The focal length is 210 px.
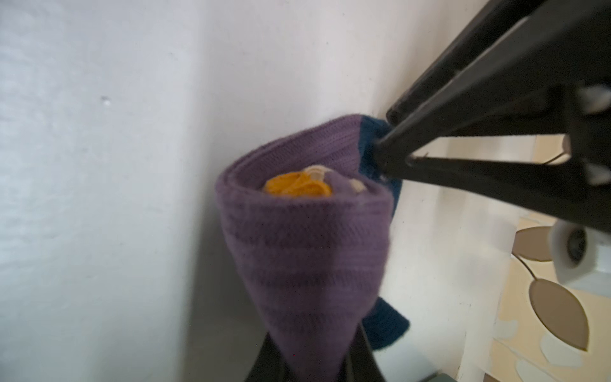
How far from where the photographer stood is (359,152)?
10.4cm

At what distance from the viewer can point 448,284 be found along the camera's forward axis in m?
0.245

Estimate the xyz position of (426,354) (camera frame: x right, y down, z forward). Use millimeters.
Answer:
(129, 176, 239)

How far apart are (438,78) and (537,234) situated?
55.9 centimetres

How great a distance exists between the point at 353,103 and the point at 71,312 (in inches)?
4.85

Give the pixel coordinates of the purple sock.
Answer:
(304, 244)

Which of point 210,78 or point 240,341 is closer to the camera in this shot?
point 210,78

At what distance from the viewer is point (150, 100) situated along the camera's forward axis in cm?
6.2

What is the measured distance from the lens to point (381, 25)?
0.111m

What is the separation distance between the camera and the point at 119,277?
0.065 meters

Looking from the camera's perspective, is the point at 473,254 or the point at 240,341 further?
the point at 473,254

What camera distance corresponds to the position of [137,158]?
2.43 inches

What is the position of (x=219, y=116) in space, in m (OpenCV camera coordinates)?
(-0.032, -0.022, 0.074)

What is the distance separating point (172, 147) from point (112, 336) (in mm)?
58

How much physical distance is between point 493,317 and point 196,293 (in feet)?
1.993

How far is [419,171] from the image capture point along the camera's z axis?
3.74 inches

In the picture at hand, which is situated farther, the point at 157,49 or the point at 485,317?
the point at 485,317

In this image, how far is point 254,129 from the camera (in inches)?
3.22
